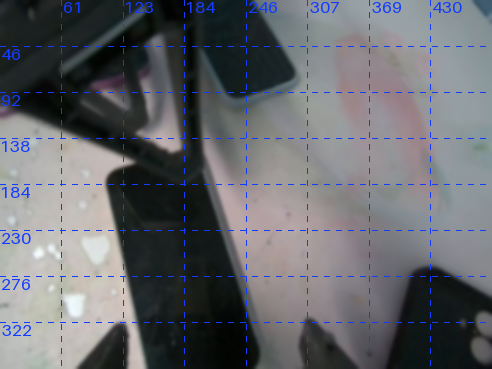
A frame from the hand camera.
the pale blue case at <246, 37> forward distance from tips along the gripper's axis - 0.201 m
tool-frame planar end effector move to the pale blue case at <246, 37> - right 0.036 m and up 0.103 m
